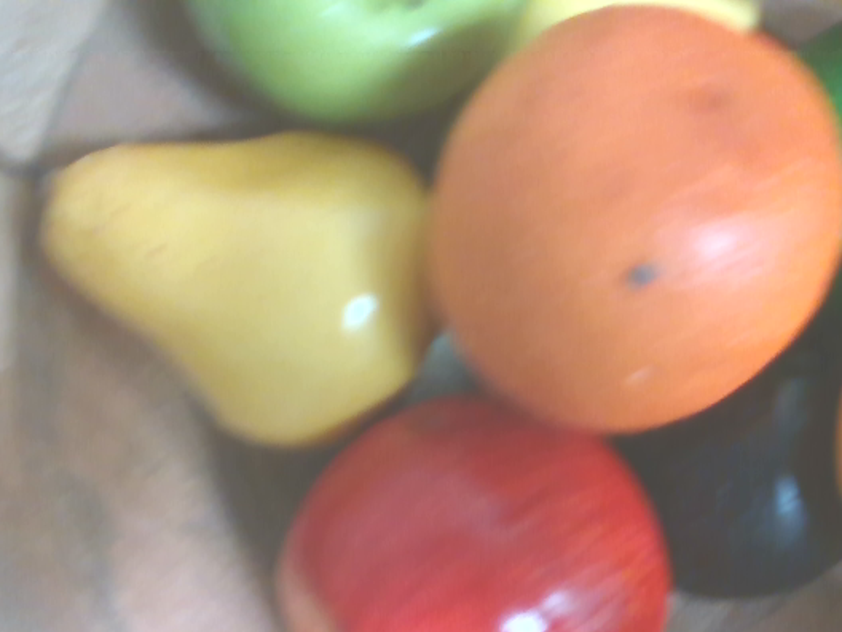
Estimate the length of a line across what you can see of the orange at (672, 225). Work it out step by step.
Actual size ≈ 7.0 cm
Edges: (437, 185), (839, 255)
Size in the image = √((839 - 437)² + (255 - 185)²) = 408 px
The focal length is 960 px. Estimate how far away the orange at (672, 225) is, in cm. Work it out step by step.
Distance = focal length · actual size / size in the image = 960 · 7.0 / 408 = 16.5 cm
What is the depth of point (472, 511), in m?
0.180
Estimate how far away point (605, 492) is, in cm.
18.7
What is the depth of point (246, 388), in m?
0.204
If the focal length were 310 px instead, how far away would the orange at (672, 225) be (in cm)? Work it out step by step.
Distance = focal length · actual size / size in the image = 310 · 7.0 / 408 = 5.3 cm
